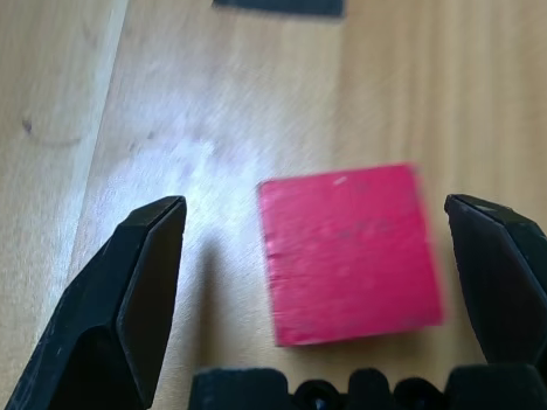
Say the depth of the red block at pixel (352, 254). The depth is 4.1 in.
Could you figure out which of the spot at pixel (228, 358) and the spot at pixel (274, 44) is farther away? My answer is the spot at pixel (274, 44).
Estimate how far from the lens the spot at pixel (174, 0) is. About 6.6 in from the camera.
Estimate how far from the lens the spot at pixel (395, 53) is. Depth: 6.4 in.
Depth estimate for the spot at pixel (26, 110), please. That's 6.1 in.
nearer the camera? the spot at pixel (538, 251) or the spot at pixel (527, 21) The spot at pixel (538, 251), by the look of it.
Kindly provide the distance between the spot at pixel (274, 44) and the red block at pixel (352, 254). Approximately 3.6 in.
